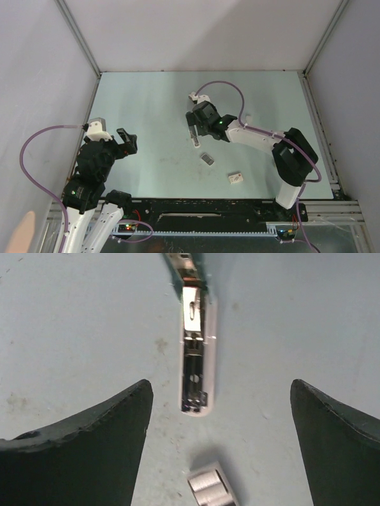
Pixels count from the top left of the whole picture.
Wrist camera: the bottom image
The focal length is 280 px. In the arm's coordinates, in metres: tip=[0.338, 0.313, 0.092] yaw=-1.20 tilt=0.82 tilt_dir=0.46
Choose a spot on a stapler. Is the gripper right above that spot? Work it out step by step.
Stapler: at (196, 337)
Spot straight below the gripper: (231, 367)
Offset right in the image ~ -0.023 m
Offset up in the image ~ 0.025 m
Image right, in the arm's axes = (cos(yaw), sin(yaw)) = (cos(-1.20), sin(-1.20)) = (0.362, -0.932)
Image up, in the arm's axes = (-sin(yaw), cos(yaw)) = (0.932, 0.362)
Move = offset right * image right + offset up * image up = -0.023 * (0.362, -0.932) + 0.025 * (0.932, 0.362) = (0.015, 0.030) m
New position = tip + move = (0.338, 0.313) + (0.015, 0.030) = (0.353, 0.343) m
Distance to move = sqrt(0.015**2 + 0.030**2) = 0.034 m
Lined up (within 0.02 m)? 0.034 >= 0.02, so no
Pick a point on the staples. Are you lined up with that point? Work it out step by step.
Staples: at (214, 488)
Spot straight below the gripper: (231, 367)
Offset right in the image ~ -0.016 m
Offset up in the image ~ -0.108 m
Image right, in the arm's axes = (cos(yaw), sin(yaw)) = (cos(-1.20), sin(-1.20)) = (0.362, -0.932)
Image up, in the arm's axes = (-sin(yaw), cos(yaw)) = (0.932, 0.362)
Move = offset right * image right + offset up * image up = -0.016 * (0.362, -0.932) + (-0.108) * (0.932, 0.362) = (-0.106, -0.024) m
New position = tip + move = (0.338, 0.313) + (-0.106, -0.024) = (0.232, 0.289) m
Distance to move = sqrt((-0.106)**2 + (-0.024)**2) = 0.109 m
Lined up (within 0.02 m)? 0.109 >= 0.02, so no
